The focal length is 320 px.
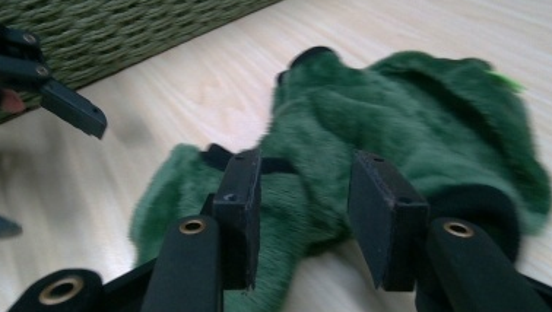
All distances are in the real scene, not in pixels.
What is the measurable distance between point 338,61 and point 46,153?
0.230m

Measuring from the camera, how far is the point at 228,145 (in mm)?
231

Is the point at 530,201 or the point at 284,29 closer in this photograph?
the point at 530,201

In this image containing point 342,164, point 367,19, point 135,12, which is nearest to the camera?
point 342,164

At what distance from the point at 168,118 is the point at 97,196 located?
7.8 cm

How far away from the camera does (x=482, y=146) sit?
0.593ft

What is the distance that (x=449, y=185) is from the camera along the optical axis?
0.101 meters

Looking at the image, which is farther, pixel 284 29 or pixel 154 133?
pixel 284 29

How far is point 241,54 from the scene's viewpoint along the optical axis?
29.4cm

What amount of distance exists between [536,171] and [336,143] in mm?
105

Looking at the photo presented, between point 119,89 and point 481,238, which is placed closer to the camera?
point 481,238

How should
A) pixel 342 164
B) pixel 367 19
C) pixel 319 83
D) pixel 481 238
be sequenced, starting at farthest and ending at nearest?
pixel 367 19 > pixel 319 83 > pixel 342 164 > pixel 481 238

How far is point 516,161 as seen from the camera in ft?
0.555

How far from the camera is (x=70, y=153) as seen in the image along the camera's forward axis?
242 millimetres

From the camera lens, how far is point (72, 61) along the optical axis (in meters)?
0.266

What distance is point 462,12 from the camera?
0.302 m

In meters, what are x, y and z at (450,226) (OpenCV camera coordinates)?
(0.038, 0.016, 0.070)

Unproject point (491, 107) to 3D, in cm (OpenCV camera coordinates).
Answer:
(12.1, -2.7, 17.7)

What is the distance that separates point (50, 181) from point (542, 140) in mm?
340

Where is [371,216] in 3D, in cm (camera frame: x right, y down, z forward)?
(2.6, 1.6, 8.6)

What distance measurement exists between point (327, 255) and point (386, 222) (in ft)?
0.356

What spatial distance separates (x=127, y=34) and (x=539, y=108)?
0.331 meters

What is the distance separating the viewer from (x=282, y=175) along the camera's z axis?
0.156 meters
